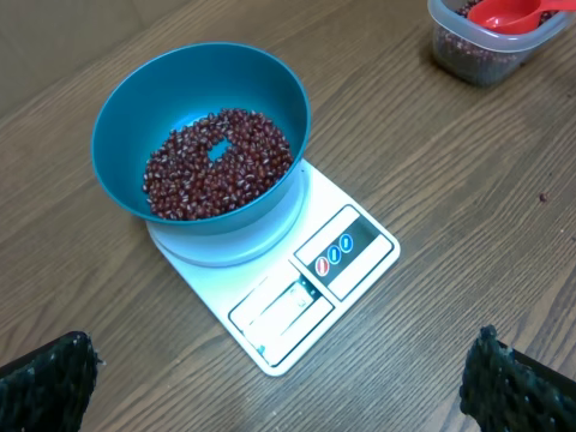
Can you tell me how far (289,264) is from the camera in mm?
323

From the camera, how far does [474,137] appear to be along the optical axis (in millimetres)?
388

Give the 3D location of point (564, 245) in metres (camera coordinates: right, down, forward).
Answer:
(0.237, 0.025, 0.332)

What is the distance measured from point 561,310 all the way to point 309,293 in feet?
0.662

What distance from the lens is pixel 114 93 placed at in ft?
1.021

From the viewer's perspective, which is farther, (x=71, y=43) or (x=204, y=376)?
(x=71, y=43)

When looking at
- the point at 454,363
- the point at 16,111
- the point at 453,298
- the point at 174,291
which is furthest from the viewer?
the point at 16,111

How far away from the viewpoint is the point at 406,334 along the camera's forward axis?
31.1 centimetres

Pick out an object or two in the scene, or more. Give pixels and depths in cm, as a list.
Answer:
- bright-blue bowl (129, 132): 32.9 cm
- white scale (313, 282): 31.8 cm
- dark red-brown beans (220, 162): 34.3 cm

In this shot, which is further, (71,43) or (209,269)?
(71,43)

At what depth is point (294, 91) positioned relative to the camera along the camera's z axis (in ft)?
1.013

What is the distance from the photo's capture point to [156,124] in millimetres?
352

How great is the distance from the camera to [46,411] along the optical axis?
0.257 ft

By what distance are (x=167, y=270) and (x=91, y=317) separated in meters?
0.076

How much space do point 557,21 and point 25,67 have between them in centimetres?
55.7

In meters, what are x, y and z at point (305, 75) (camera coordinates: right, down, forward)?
(0.020, -0.161, 0.446)

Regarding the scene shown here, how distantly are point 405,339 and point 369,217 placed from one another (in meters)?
0.103

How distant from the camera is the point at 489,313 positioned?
0.313 metres
